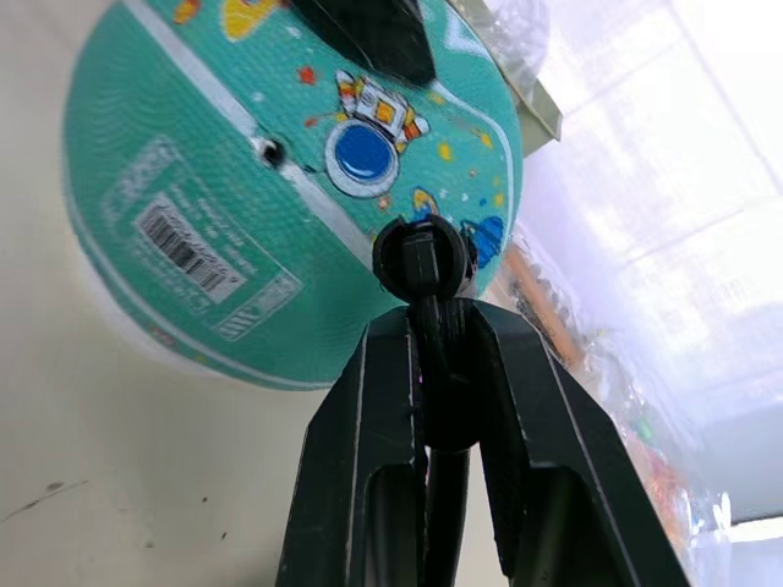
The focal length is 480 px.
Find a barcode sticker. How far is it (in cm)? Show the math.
Location: (162, 223)
Opposite edges: (146, 207), (229, 294)
Size in the image = sqrt((229 - 146)^2 + (294 - 207)^2) = 120 px
Actual size ≈ 3.1 cm
Depth = focal length * actual size / size in the image = 480 * 3.1 / 120 = 12.4 cm
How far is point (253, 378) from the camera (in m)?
0.160
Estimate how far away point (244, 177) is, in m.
0.118
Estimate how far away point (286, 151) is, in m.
0.119
